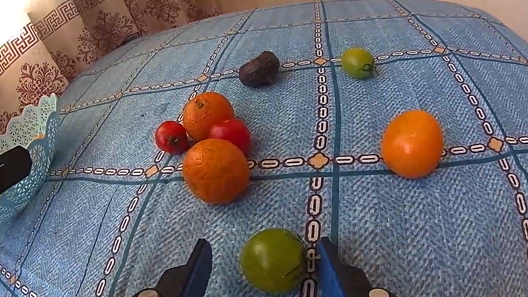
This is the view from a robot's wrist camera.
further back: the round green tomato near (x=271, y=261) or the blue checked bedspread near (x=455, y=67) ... The blue checked bedspread.
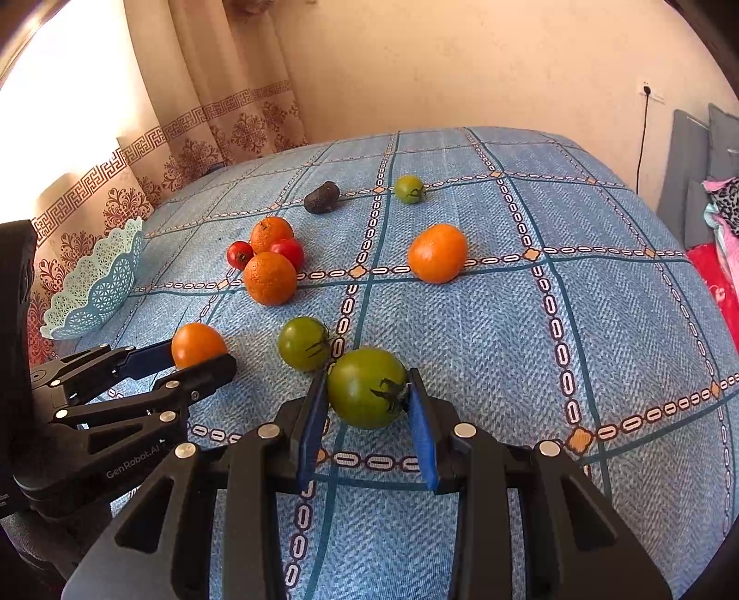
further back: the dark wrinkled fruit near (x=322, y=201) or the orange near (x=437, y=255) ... The dark wrinkled fruit.
